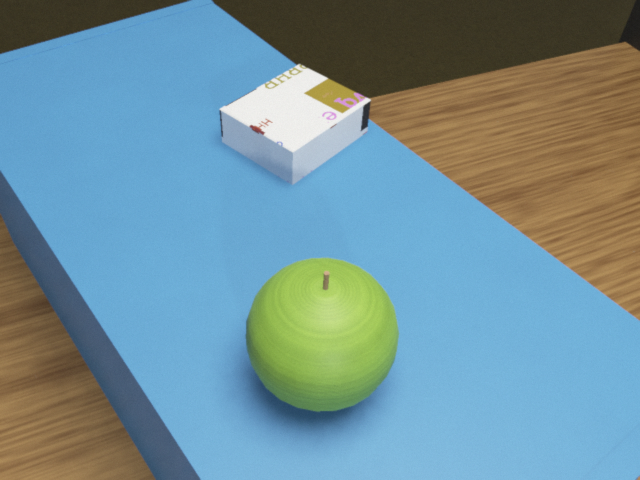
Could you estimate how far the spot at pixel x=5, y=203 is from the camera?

51.0 centimeters.

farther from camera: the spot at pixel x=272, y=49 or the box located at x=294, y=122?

The spot at pixel x=272, y=49.

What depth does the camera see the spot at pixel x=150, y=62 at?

52.8 centimeters.

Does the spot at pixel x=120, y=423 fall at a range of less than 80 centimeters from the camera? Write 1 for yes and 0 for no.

1

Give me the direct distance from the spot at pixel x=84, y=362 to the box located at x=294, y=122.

28.6 centimeters.

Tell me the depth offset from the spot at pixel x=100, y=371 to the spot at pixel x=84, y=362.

8.0 centimeters.

